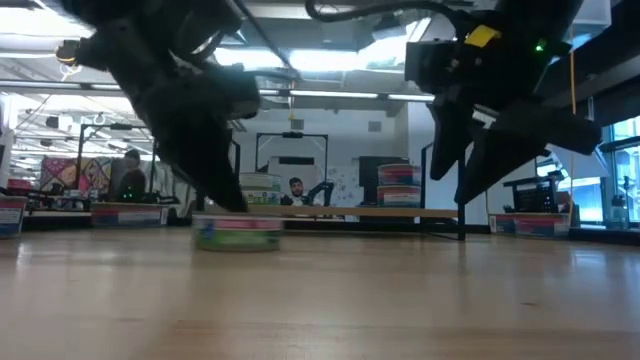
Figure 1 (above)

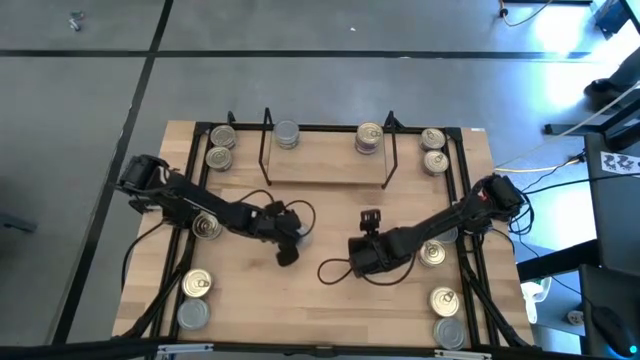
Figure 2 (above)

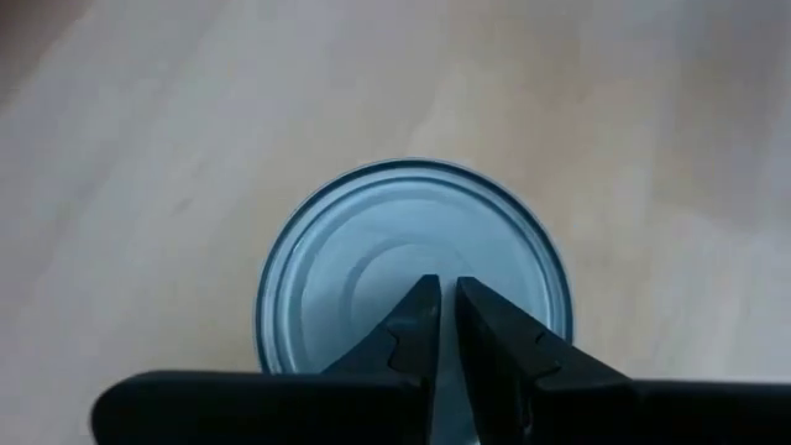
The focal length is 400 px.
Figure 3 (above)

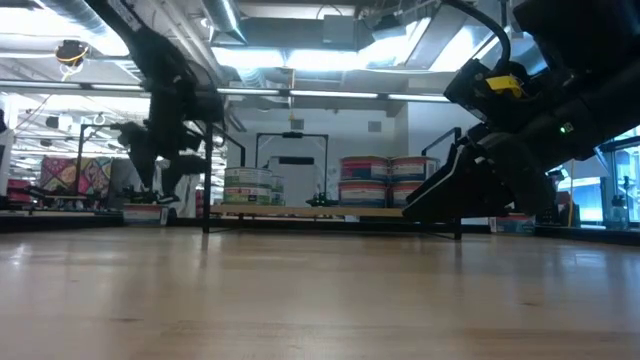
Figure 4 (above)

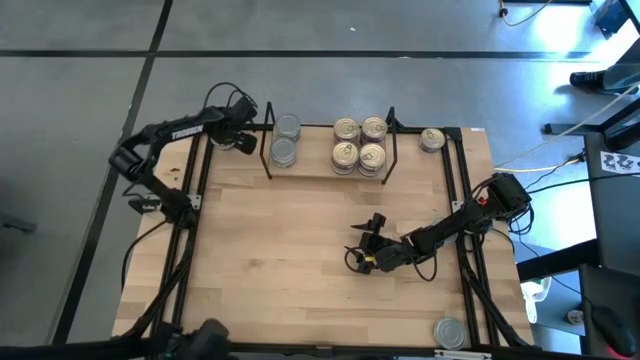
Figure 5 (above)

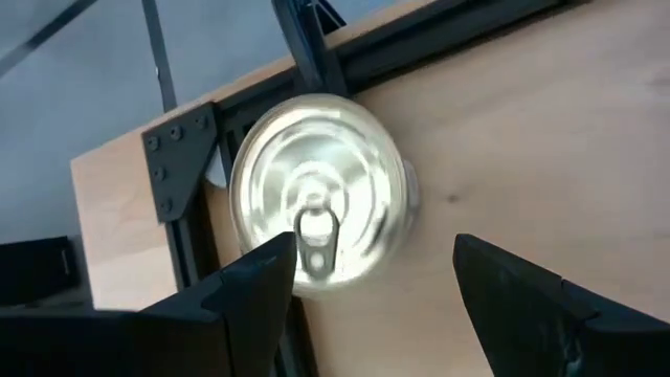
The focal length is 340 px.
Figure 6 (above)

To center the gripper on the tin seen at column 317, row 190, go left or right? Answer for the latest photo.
left

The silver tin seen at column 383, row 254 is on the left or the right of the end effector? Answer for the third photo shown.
left

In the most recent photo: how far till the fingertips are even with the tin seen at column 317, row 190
approximately 1.8 in

